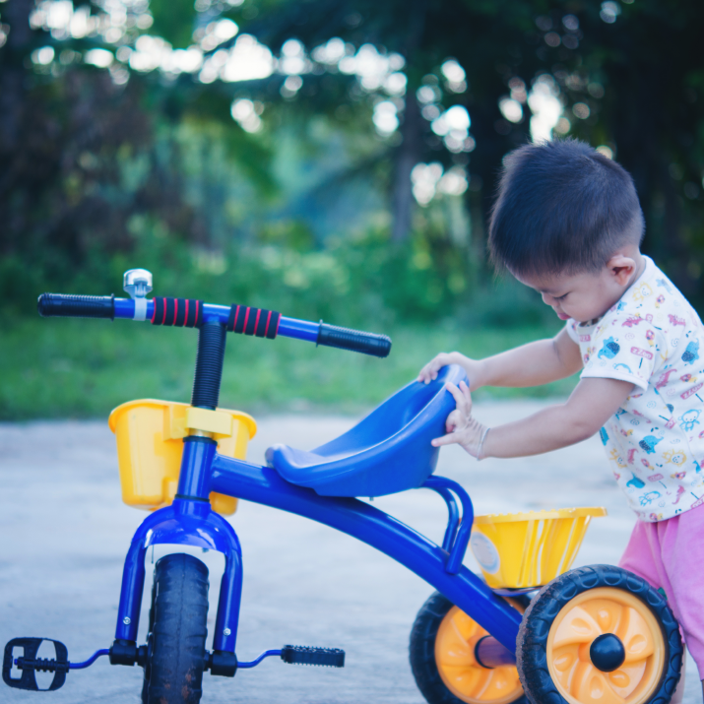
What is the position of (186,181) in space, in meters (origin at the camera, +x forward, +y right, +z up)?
(16.63, -2.32, 2.39)

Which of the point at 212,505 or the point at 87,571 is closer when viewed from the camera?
the point at 212,505

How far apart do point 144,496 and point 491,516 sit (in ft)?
2.16

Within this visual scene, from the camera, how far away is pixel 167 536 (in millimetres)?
2044

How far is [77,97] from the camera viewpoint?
1427 cm

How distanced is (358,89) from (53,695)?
13.7 m

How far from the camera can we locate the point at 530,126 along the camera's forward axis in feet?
51.9

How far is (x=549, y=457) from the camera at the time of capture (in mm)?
5628

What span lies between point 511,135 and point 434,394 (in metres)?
14.0

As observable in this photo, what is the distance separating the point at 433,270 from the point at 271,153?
17.3 feet

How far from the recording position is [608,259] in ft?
7.06

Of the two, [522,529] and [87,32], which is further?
[87,32]

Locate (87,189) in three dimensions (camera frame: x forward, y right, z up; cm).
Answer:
(1440, -322, 197)

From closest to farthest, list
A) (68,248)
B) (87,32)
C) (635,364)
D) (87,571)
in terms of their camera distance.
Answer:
(635,364) → (87,571) → (68,248) → (87,32)

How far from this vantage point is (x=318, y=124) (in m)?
20.4

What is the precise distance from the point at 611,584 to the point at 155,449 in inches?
34.7

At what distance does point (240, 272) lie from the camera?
1377 centimetres

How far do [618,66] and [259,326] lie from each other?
43.8ft

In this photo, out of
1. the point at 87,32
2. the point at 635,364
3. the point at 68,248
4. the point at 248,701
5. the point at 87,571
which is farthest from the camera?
the point at 87,32

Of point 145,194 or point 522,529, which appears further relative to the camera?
point 145,194

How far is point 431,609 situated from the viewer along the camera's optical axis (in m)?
2.44

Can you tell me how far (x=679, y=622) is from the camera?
224 cm

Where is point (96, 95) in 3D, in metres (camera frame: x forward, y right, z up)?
(14.31, -3.07, 3.09)
